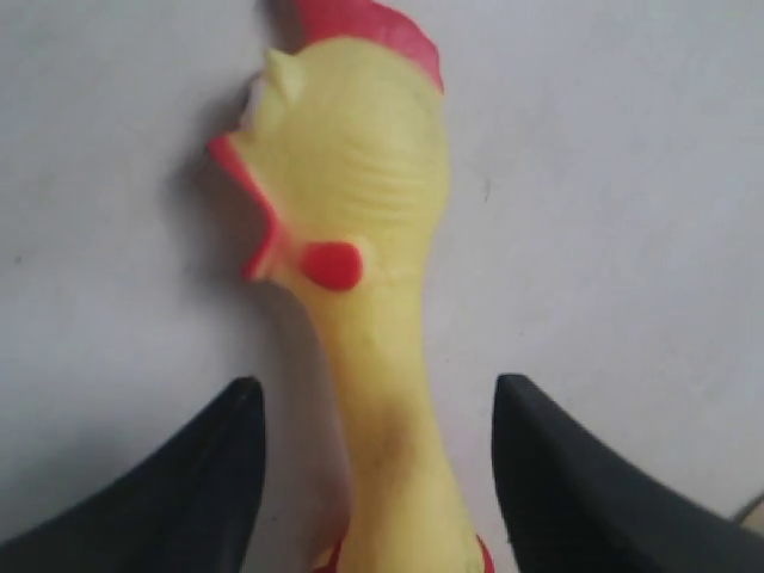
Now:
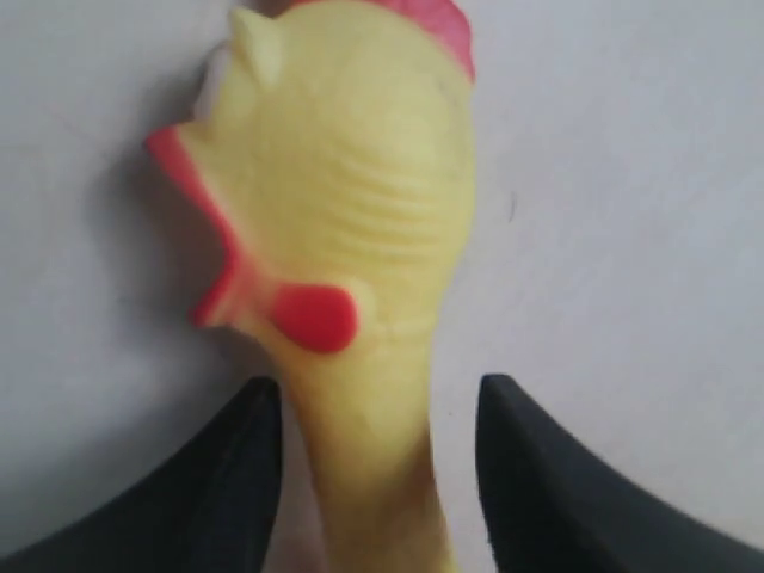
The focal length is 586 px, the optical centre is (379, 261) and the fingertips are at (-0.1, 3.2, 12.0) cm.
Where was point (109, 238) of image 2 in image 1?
[175, 221]
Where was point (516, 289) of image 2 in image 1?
[493, 258]
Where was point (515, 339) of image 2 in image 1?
[495, 299]
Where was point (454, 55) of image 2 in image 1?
[427, 74]
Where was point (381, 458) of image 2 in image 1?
[386, 374]
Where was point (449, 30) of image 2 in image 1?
[422, 56]
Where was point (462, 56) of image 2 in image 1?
[433, 75]
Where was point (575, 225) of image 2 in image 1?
[540, 204]
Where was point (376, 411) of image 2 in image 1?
[380, 337]
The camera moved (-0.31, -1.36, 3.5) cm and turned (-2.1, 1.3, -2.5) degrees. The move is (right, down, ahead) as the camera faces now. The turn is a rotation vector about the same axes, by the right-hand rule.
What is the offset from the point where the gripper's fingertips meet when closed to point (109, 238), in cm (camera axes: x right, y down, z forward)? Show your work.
In image 1: (175, 221)
Lens distortion: small
Without the rotation = (175, 221) rotated by (2.1, -1.3, 2.5) degrees = (162, 190)
Disparity in x = 162 - 109 = 53 px
Pixels from centre = 162 - 379 = -217 px
Depth = (focal length * move right - pixels from centre * move ahead) / disparity = (586 * (-0.31) - (-217) * 3.5) / 53 = (-181.66 - (-759.5)) / 53 = 577.84 / 53 = 10.9 cm
Right of the camera = (x - centre x) * depth / focal length = (109 - 379) * 10.9 / 586 = -5.0 cm
Down from the camera = (y - centre y) * depth / focal length = (238 - 261) * 10.9 / 586 = -0.4 cm
Offset = (right, down, depth) - fingertips = (-5.0, -0.4, 10.9) - (-0.1, 3.2, 12.0) = (-4.9, -3.6, -1.1) cm
Between the fingers? no
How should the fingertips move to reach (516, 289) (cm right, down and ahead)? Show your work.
In image 1: (493, 258)
Lens distortion: small
Without the rotation = (493, 258) rotated by (2.1, -1.3, 2.5) degrees = (480, 241)
Disparity in y = 241 - 289 = -48 px
Pixels from centre = 241 - 261 = -20 px
Depth = (focal length * move down - pixels from centre * move ahead) / disparity = (586 * (-1.36) - (-20) * 3.5) / (-48) = (-796.96 - (-70)) / (-48) = -726.96 / (-48) = 15.1 cm
Right of the camera = (x - centre x) * depth / focal length = (516 - 379) * 15.1 / 586 = 3.5 cm
Down from the camera = (y - centre y) * depth / focal length = (289 - 261) * 15.1 / 586 = 0.7 cm
Offset = (right, down, depth) - fingertips = (3.5, 0.7, 15.1) - (-0.1, 3.2, 12.0) = (3.6, -2.5, 3.1) cm
Between the fingers? no
